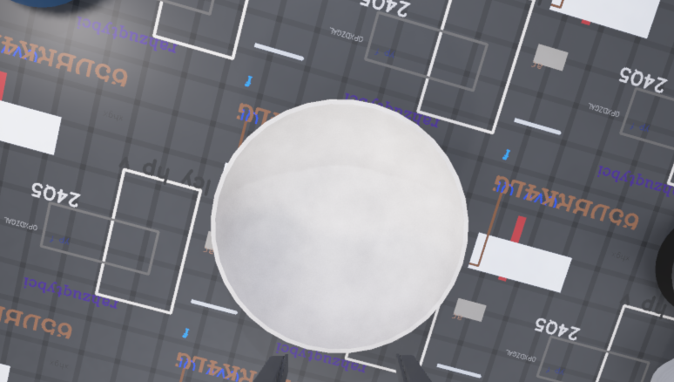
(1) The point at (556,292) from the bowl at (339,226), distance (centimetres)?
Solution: Approx. 19.4 centimeters
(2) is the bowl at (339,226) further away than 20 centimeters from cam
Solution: Yes
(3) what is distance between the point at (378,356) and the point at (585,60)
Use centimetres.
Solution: Approx. 29.9 centimeters
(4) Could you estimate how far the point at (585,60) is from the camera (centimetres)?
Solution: Approx. 31.0 centimeters
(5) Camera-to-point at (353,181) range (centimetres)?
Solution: Approx. 32.0 centimeters
